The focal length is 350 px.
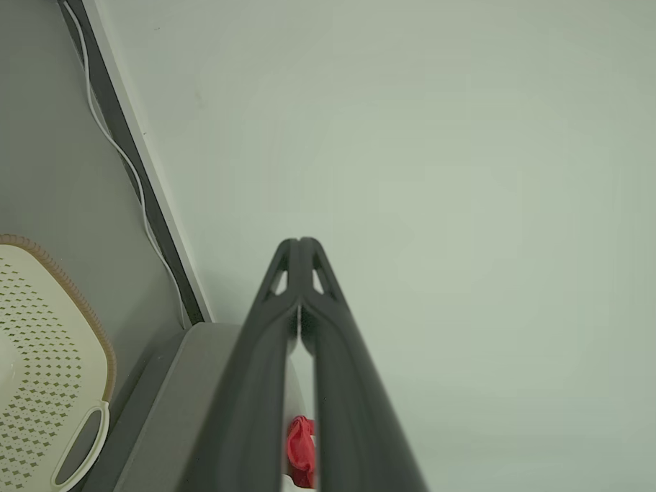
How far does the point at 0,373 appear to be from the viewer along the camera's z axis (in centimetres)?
34.0

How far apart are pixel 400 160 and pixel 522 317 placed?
32.8 cm

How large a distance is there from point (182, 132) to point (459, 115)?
381 mm

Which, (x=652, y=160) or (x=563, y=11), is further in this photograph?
(x=652, y=160)

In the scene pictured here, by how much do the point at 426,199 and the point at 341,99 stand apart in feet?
0.594

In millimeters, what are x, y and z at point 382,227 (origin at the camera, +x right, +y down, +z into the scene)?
(80, -28, 542)

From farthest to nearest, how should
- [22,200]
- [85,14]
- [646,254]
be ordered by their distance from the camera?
[646,254], [85,14], [22,200]

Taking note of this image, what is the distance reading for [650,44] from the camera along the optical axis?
38.7cm

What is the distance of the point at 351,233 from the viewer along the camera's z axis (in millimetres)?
557

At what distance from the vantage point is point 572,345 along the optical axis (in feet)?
2.043

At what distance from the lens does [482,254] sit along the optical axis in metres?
0.536

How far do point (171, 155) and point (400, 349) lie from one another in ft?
1.751

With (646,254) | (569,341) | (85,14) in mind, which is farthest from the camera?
(569,341)

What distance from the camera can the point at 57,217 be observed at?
404 millimetres

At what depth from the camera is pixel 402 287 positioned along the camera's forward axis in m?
0.604

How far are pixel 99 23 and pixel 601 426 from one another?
1088 mm

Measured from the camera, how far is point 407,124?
45.4cm

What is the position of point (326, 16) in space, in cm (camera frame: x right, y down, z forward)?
(-0.1, -27.2, 40.3)

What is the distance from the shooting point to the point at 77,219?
0.431m

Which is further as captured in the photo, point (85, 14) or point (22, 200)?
point (85, 14)

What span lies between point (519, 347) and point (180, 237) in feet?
1.990

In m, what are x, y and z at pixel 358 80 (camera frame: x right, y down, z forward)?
(0.038, -0.206, 0.433)

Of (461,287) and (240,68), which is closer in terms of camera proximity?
(240,68)
